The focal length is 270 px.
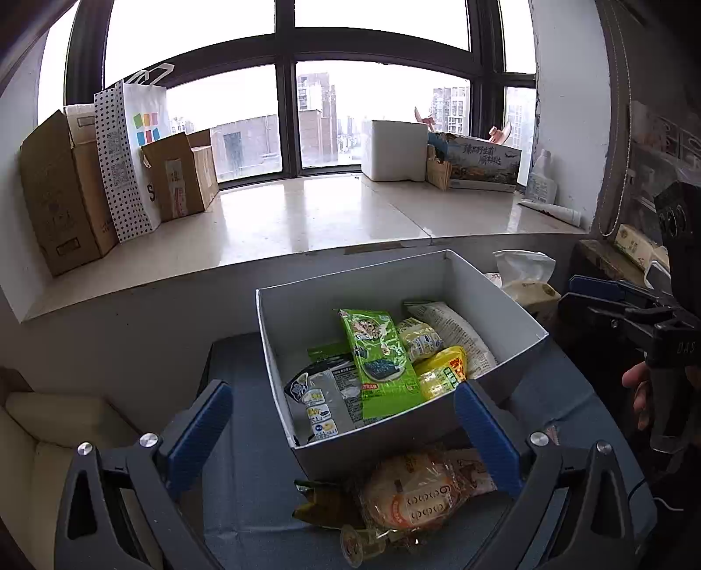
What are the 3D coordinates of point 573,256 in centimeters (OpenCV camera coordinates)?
(60.1, -12.6, 51.5)

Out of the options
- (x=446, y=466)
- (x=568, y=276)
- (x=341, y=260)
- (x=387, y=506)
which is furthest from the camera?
(x=568, y=276)

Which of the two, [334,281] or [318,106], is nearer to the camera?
[334,281]

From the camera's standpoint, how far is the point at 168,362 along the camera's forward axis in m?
0.417

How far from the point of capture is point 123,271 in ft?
1.192

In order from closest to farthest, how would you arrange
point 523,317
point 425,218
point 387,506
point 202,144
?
point 387,506 < point 523,317 < point 425,218 < point 202,144

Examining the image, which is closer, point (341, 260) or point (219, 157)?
point (341, 260)

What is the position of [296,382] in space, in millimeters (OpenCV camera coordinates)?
(-56, 88, 291)

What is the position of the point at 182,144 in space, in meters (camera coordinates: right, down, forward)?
(-0.369, -0.360, 0.444)

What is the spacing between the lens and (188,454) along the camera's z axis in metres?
0.067

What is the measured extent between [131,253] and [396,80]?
0.936 meters

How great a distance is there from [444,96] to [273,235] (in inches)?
34.28

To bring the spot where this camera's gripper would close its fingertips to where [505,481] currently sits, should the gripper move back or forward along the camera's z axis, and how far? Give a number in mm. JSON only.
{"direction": "back", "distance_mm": 70}

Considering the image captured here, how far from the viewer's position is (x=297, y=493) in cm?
23.2

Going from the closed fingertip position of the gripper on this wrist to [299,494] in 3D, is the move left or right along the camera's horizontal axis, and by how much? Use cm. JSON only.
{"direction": "left", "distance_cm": 4.9}

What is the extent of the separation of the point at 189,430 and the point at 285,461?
0.770 ft

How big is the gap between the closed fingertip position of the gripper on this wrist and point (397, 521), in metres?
0.154

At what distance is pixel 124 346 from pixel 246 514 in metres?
0.375

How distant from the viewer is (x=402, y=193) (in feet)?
1.974

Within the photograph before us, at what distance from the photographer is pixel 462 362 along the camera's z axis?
0.302 meters

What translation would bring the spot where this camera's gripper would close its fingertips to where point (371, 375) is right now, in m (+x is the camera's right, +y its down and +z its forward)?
(0.026, 0.039, 0.141)

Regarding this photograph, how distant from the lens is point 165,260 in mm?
378

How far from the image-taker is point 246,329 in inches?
16.54

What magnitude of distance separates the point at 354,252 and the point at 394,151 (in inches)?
17.38

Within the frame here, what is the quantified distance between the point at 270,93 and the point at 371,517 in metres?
0.983

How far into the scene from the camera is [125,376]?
41.1 centimetres

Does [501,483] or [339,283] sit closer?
[501,483]
